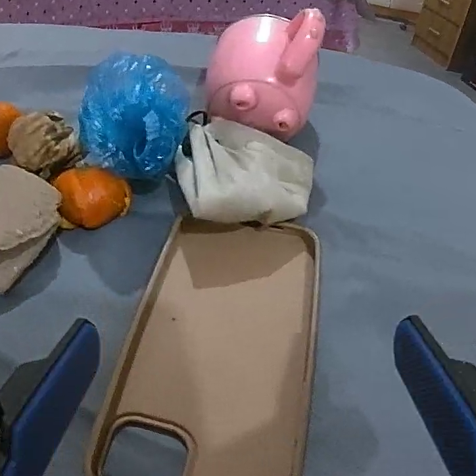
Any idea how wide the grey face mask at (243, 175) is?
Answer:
Around 7.6 centimetres
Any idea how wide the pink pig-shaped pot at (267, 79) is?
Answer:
Around 7.1 centimetres
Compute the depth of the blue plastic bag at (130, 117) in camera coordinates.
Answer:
Around 18.7 centimetres
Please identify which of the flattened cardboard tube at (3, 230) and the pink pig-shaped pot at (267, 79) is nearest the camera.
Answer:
The flattened cardboard tube
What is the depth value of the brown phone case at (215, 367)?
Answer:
Around 15.8 centimetres
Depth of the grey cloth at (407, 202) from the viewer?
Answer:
Around 25.2 centimetres
